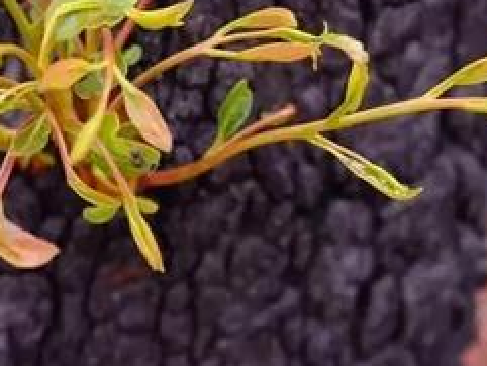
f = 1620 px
Prompt: Can u tell how long the plant stem at [306, 134] is
Response: It measures roughly 6.9 centimetres.

Prompt: I'm wondering how far the green sprout at [83, 29] is from the plant stem at [306, 134].
Response: That's roughly 4.7 centimetres.

